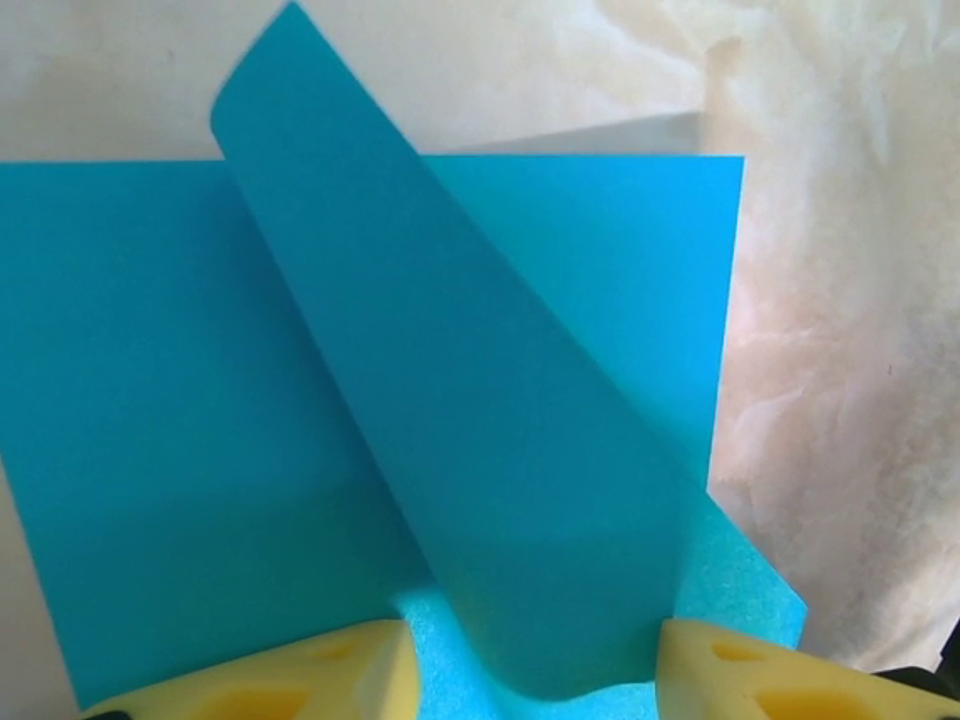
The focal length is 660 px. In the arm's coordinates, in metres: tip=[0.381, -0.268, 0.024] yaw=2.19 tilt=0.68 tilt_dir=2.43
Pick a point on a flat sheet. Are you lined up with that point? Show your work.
Flat sheet: pixel (151, 419)
Spot straight below the gripper: (531, 648)
Error right in the picture ≈ -0.041 m
Error up in the picture ≈ 0.040 m
Picture right, in the arm's axes = (cos(yaw), sin(yaw)) = (cos(2.19), sin(2.19)) = (-0.580, 0.814)
Picture up, in the arm's axes = (-sin(yaw), cos(yaw)) = (-0.814, -0.580)
Move = error right * picture right + error up * picture up = -0.041 * (-0.580, 0.814) + 0.040 * (-0.814, -0.580) = (-0.009, -0.057) m
Target = tip + move = (0.381, -0.268) + (-0.009, -0.057) = (0.372, -0.325) m
Distance to move = sqrt((-0.009)^2 + (-0.057)^2) = 0.058 m
Lined up (within 0.02 m)? 0.058 >= 0.02, so no
